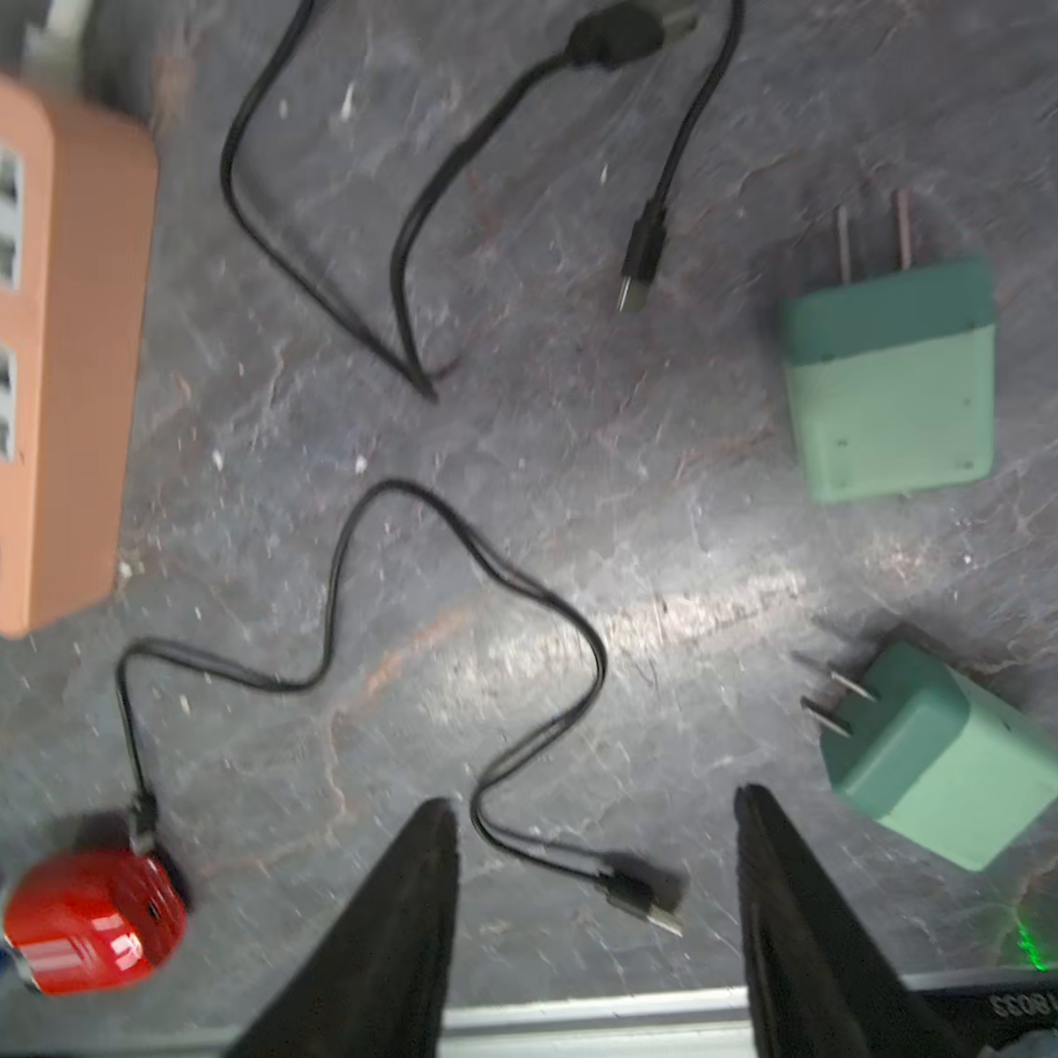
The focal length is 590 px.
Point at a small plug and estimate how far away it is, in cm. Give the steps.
Position in the image: (626, 890)
Edges: (597, 878), (676, 918)
Size in the image = sqrt((676 - 597)^2 + (918 - 878)^2) = 89 px
Physical size ≈ 3.0 cm
Distance = focal length * physical size / size in the image = 590 * 3.0 / 89 = 19.9 cm
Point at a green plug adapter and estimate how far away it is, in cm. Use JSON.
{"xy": [884, 343], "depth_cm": 12.8}
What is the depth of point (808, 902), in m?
0.070
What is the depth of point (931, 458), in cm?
13.4
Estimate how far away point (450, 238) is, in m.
0.166
